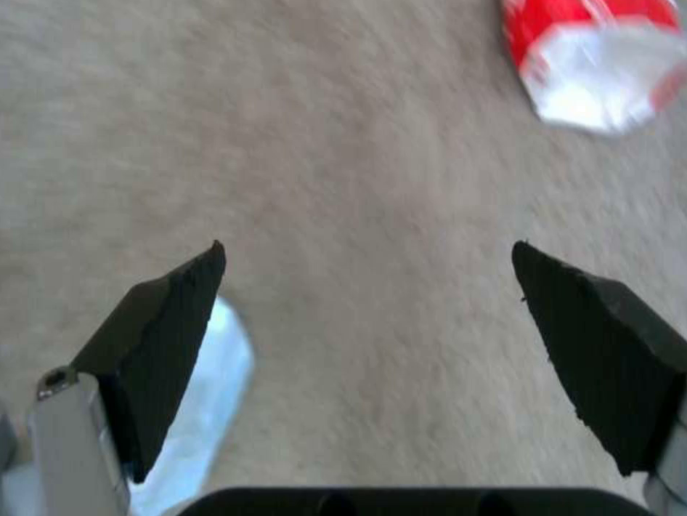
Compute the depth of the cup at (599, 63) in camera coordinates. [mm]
285 millimetres
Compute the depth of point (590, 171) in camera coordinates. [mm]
318 millimetres
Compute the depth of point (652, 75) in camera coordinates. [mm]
289 millimetres
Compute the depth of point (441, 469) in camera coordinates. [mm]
277 millimetres
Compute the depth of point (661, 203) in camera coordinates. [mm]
331 millimetres
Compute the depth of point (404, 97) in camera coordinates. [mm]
286 millimetres
